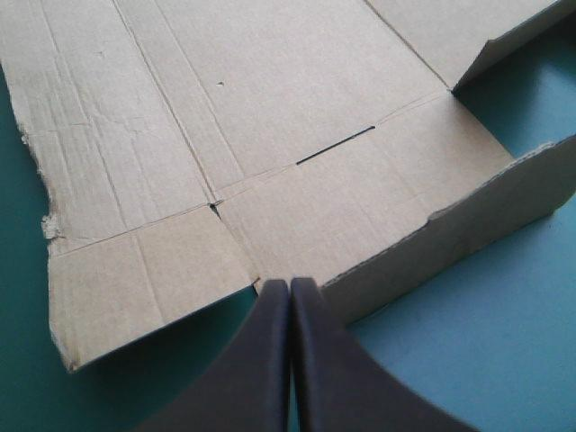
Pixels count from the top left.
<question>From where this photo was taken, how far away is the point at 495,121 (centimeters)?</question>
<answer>~29.0 centimeters</answer>
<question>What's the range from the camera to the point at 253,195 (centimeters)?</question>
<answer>~28.1 centimeters</answer>
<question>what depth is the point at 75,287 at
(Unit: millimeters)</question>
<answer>~241 millimeters</answer>
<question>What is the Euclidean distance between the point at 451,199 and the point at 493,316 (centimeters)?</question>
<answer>~7.0 centimeters</answer>
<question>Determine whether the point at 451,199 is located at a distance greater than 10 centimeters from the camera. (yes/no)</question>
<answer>yes</answer>
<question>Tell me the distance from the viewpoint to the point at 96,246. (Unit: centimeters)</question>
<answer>~26.1 centimeters</answer>
